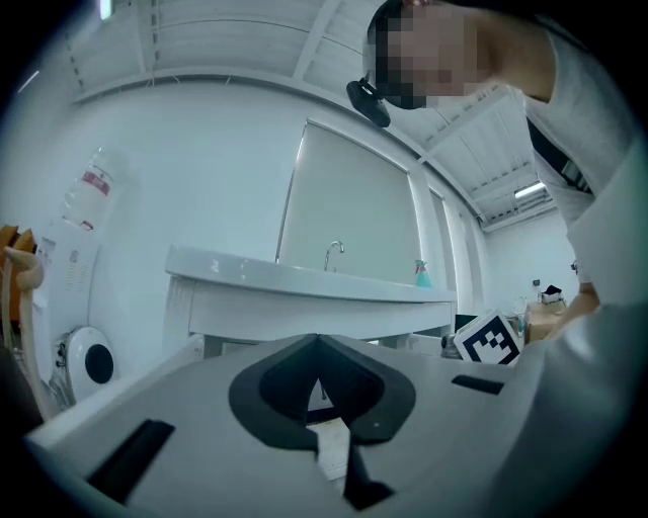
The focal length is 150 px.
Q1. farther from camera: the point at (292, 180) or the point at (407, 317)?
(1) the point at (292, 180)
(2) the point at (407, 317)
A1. 1

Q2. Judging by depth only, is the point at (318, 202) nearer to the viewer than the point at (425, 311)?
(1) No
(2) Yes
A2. 1

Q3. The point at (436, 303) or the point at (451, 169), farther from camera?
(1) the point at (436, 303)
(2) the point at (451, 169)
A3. 2

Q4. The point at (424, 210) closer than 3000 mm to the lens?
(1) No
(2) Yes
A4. 2

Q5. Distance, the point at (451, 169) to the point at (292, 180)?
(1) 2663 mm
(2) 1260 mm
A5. 1

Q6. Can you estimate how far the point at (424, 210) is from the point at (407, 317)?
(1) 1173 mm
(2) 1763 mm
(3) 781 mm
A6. 2

